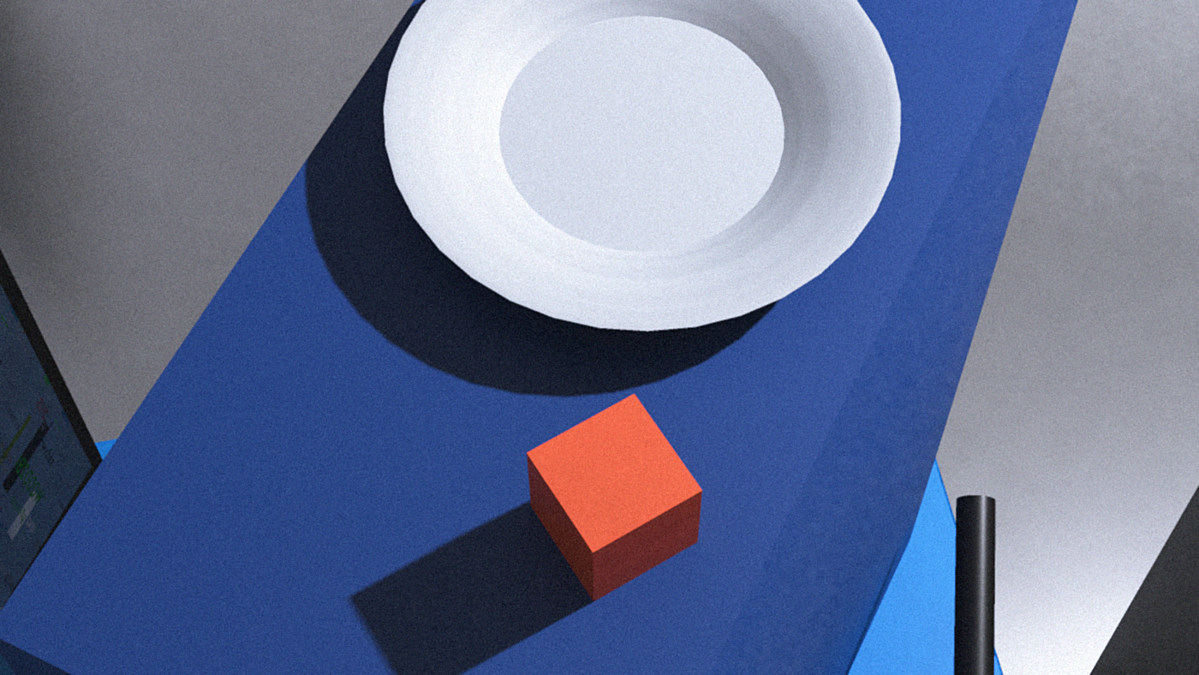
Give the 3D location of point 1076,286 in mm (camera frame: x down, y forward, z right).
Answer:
(-59, 2429, 554)

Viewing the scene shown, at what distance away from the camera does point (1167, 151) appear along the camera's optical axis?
2.52m

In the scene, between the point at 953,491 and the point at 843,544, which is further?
the point at 953,491

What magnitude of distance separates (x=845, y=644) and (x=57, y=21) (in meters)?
1.82

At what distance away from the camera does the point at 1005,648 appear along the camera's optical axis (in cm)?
221.3

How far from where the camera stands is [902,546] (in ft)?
4.03

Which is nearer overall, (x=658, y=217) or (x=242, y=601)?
(x=242, y=601)

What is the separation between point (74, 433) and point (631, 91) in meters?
0.55

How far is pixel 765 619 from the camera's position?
651 millimetres

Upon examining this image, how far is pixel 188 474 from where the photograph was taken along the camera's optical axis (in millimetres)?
600

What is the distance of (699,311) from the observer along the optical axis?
606 mm

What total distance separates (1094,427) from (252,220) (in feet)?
3.30

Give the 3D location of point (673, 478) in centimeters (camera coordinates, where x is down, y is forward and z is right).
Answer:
(3.8, 56.0, 2.0)

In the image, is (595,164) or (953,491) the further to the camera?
(953,491)

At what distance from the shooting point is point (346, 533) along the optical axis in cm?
59.0

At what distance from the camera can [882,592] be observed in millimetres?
1225

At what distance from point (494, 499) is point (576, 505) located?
0.149 ft
